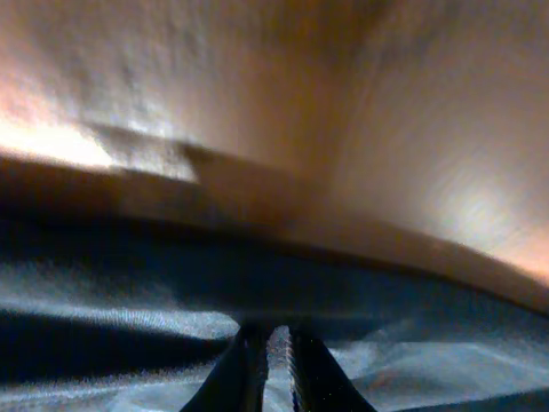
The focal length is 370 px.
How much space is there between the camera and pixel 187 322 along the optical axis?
9.1 cm

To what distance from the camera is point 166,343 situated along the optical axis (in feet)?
0.33

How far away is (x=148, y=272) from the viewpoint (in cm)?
7.5

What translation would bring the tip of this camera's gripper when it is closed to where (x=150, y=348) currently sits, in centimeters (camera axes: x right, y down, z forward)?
(-3.3, 0.5, 0.5)

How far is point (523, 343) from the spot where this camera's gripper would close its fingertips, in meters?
0.07

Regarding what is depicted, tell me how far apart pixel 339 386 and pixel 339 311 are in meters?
0.03

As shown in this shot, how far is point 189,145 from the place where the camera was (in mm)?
53

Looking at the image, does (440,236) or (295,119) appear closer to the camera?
(295,119)

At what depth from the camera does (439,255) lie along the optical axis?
0.07 m

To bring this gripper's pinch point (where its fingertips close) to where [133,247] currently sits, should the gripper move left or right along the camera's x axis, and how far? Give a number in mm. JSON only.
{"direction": "left", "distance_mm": 27}

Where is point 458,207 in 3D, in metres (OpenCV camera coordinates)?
(0.031, 0.000, 0.062)

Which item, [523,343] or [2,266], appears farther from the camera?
[523,343]

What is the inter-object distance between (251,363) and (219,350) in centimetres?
3.3

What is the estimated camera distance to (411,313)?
0.09m

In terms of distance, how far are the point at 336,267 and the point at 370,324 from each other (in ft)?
0.09

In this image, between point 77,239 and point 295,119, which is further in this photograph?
point 77,239

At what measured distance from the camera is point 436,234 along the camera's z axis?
0.225ft

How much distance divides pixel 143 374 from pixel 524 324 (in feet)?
0.34

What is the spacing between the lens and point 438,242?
0.231 feet

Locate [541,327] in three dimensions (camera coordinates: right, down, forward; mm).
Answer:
(72, 33, 98)

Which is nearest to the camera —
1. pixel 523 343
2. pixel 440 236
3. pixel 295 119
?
pixel 295 119

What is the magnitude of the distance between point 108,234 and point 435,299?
7.3cm

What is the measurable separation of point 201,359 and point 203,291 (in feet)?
0.12

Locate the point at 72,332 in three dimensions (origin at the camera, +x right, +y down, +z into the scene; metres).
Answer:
(-0.050, 0.031, 0.092)

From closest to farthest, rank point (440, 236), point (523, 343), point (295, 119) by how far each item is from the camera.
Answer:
point (295, 119)
point (440, 236)
point (523, 343)

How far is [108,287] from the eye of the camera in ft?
0.25
